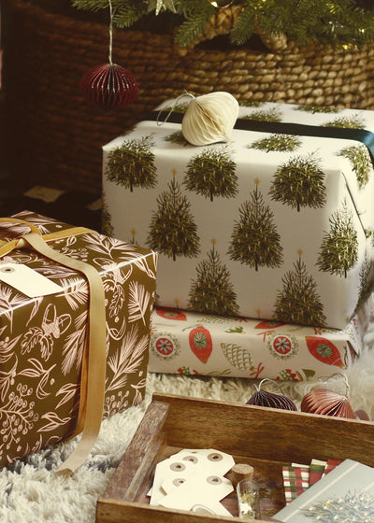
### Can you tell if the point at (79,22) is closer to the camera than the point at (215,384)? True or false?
False

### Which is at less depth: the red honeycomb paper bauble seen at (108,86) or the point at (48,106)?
red honeycomb paper bauble seen at (108,86)

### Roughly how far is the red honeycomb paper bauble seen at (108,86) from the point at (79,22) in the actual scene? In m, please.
0.23

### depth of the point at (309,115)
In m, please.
1.57

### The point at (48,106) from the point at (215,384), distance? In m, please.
0.60

